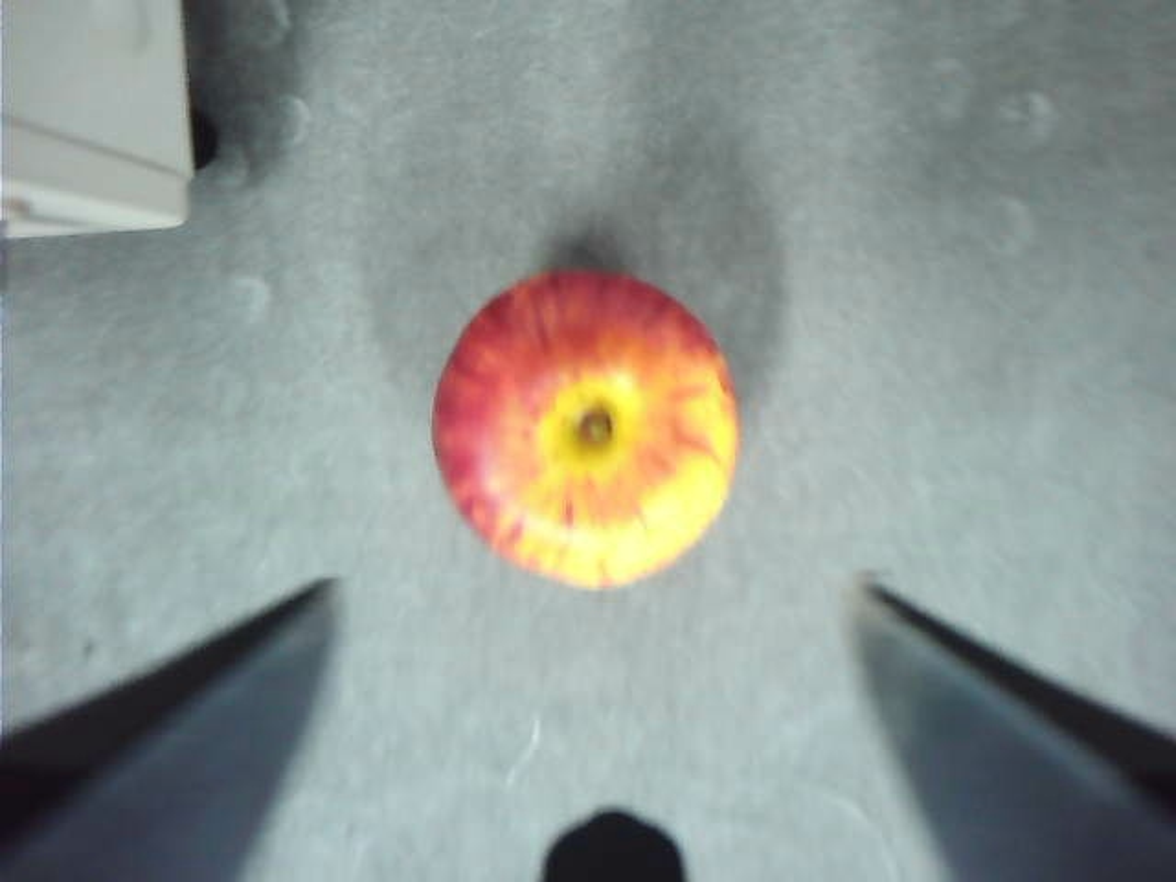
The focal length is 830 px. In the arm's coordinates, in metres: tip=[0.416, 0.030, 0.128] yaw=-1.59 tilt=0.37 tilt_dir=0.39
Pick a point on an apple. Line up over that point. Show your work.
Apple: pixel (585, 425)
Going straight down, the gripper lands at: (634, 547)
Gap right in the image ≈ -0.012 m
Gap up in the image ≈ 0.027 m
Image right, in the arm's axes = (cos(yaw), sin(yaw)) = (cos(-1.59), sin(-1.59)) = (-0.019, -1.000)
Image up, in the arm's axes = (-sin(yaw), cos(yaw)) = (1.000, -0.019)
Move = gap right × image right + gap up × image up = -0.012 × (-0.019, -1.000) + 0.027 × (1.000, -0.019) = (0.027, 0.011) m
Target = tip + move = (0.416, 0.030) + (0.027, 0.011) = (0.443, 0.041) m
Length of the move = √(0.027² + 0.011²) = 0.029 m
Lined up before moving (within 0.02 m)? 0.029 ≥ 0.02, so no
